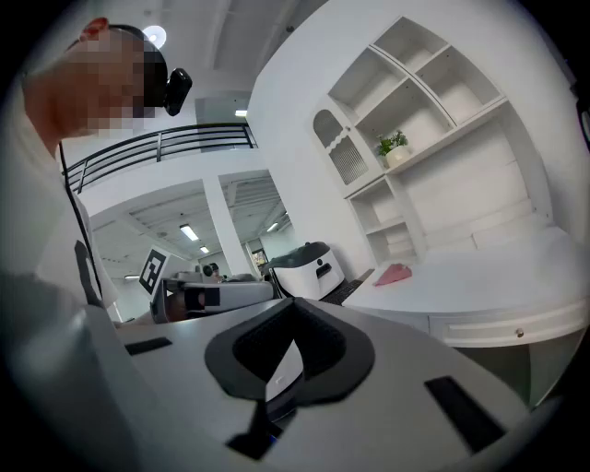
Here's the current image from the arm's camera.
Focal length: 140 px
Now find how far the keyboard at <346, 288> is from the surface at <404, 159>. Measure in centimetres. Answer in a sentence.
The segment joining the surface at <404, 159> and the keyboard at <346, 288> has a length of 81.5 cm.
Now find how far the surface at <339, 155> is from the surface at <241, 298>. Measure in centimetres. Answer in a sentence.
The segment joining the surface at <241, 298> and the surface at <339, 155> has a length of 89.2 cm.
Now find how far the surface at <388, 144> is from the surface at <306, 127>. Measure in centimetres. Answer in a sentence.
The segment joining the surface at <306, 127> and the surface at <388, 144> has a length of 59.3 cm.
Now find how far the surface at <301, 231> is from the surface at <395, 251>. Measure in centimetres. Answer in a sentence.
The segment joining the surface at <395, 251> and the surface at <301, 231> has a length of 114.3 cm.
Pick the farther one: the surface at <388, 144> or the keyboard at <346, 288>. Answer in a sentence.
Comparing the surface at <388, 144> with the keyboard at <346, 288>, the object at greater depth is the keyboard at <346, 288>.
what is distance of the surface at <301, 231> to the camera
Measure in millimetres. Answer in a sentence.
Looking through the camera, the surface at <301, 231> is about 1811 mm away.
